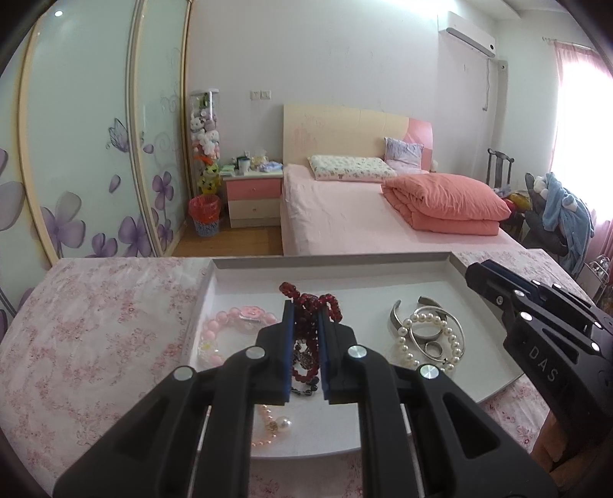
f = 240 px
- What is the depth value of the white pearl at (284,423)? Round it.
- ~14 cm
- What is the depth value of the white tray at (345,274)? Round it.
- ~28 cm
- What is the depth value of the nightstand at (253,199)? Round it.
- ~181 cm
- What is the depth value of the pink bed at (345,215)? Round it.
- ~119 cm
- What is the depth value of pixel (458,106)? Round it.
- ~183 cm
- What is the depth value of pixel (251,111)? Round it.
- ~173 cm
